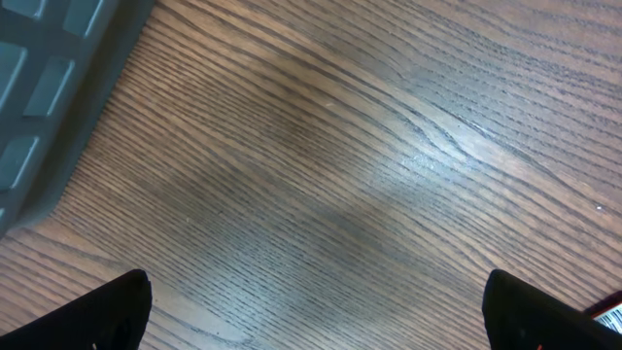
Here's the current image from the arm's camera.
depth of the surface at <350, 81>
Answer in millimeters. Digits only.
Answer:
163
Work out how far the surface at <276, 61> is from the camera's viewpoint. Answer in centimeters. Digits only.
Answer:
16.6
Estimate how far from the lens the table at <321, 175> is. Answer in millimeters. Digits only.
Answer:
170
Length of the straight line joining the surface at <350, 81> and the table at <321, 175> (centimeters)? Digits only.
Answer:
5.1
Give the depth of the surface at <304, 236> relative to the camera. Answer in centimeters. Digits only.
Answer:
17.4
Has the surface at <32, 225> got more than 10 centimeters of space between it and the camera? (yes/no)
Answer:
yes
